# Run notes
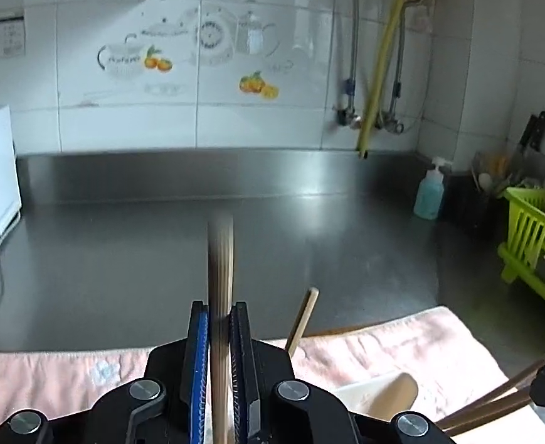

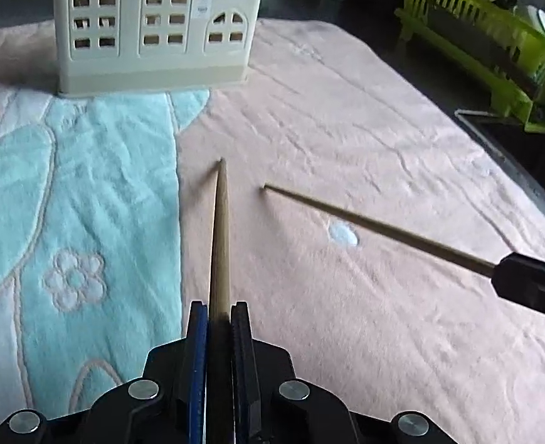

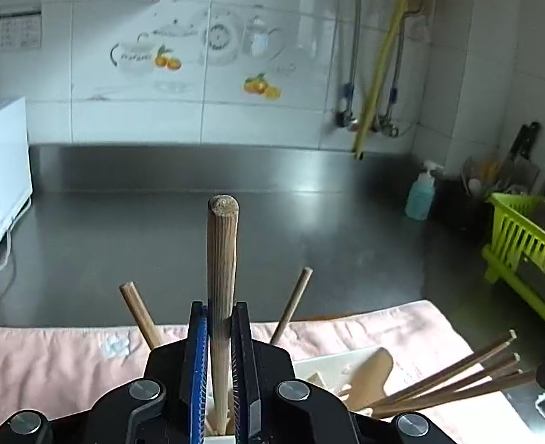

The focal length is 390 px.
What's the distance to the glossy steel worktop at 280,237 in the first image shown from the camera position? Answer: 80.0 centimetres.
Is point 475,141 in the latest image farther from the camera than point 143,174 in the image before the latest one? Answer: Yes.
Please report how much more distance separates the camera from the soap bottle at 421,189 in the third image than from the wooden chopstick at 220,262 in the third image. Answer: 90.3 centimetres.
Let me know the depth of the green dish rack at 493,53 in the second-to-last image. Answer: 57.5 centimetres.
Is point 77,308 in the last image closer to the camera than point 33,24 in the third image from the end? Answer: Yes.
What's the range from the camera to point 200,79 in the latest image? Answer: 88.8 centimetres.
